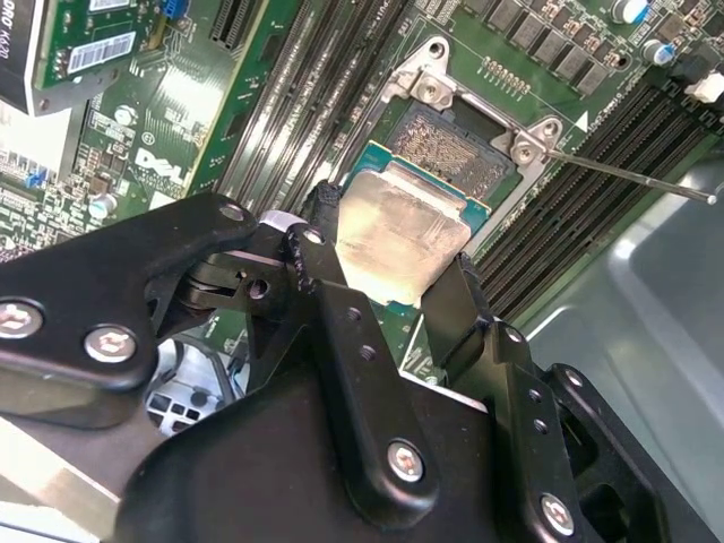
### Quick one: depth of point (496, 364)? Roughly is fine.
Estimated at 4 in.

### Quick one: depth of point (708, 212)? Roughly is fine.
Estimated at 7 in.

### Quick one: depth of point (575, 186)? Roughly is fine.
Estimated at 7 in.

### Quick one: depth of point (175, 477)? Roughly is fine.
Estimated at 2 in.

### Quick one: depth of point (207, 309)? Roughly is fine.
Estimated at 4 in.

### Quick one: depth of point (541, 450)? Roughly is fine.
Estimated at 3 in.

